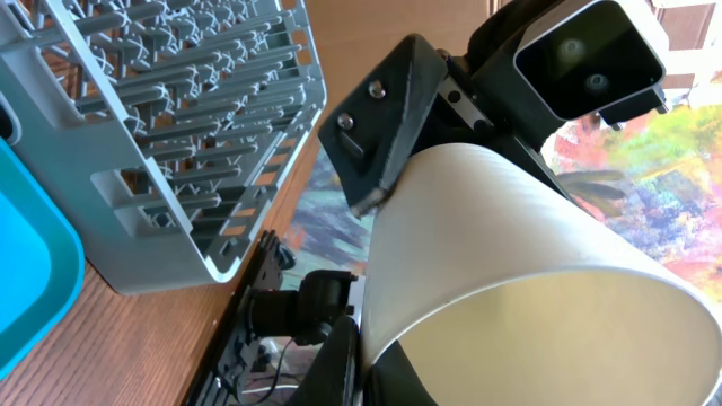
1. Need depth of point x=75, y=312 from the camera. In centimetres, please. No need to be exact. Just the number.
29
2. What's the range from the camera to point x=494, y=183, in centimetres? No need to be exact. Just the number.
10
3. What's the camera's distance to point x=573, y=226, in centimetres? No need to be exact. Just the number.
8
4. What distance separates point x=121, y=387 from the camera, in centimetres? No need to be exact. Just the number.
33
